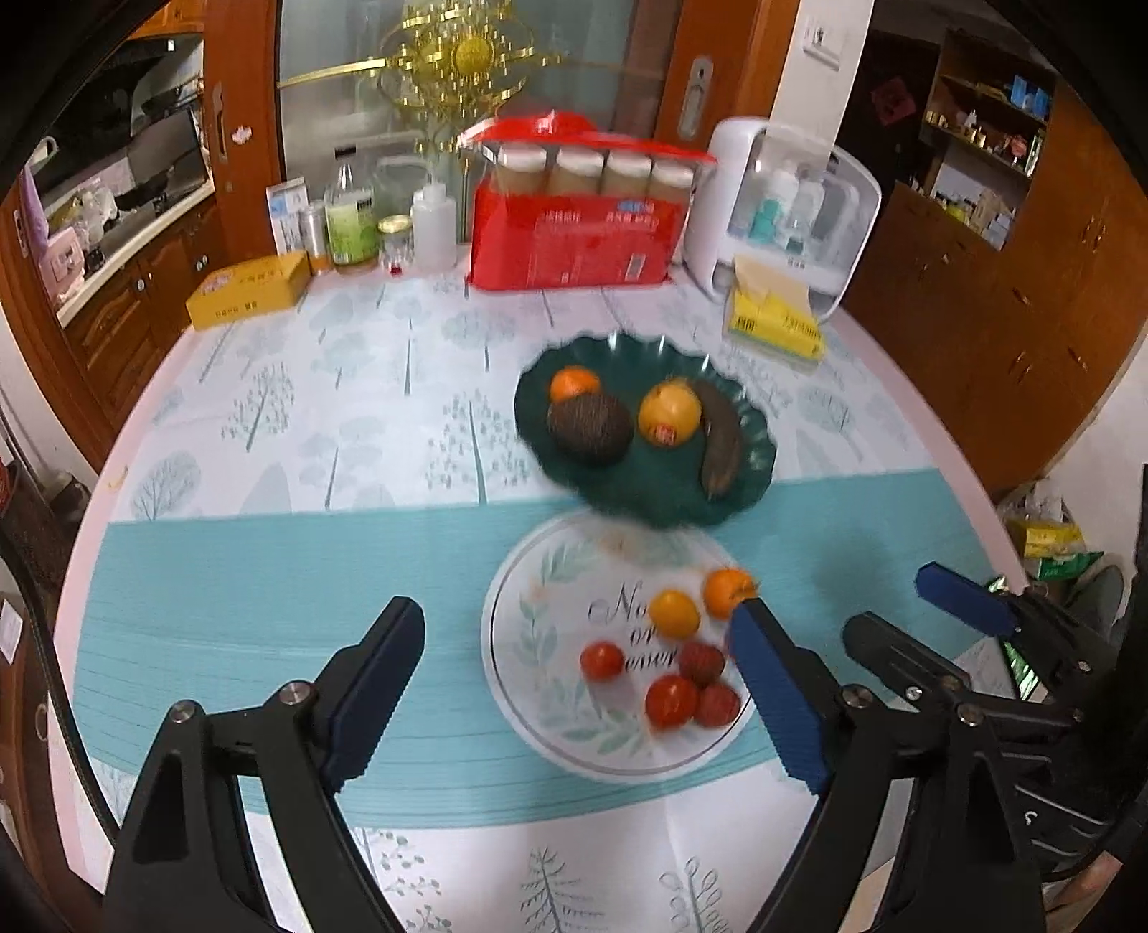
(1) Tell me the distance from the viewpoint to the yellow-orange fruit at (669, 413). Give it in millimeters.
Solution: 357 millimeters
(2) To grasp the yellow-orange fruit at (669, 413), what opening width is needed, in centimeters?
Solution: 6.0 centimeters
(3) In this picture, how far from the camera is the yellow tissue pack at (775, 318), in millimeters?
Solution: 491 millimeters
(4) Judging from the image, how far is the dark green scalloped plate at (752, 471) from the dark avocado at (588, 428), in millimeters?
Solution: 157 millimeters
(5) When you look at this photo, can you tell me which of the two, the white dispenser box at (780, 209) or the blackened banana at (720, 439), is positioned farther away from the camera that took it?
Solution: the white dispenser box
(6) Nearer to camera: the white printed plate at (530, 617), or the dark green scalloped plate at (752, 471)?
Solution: the white printed plate
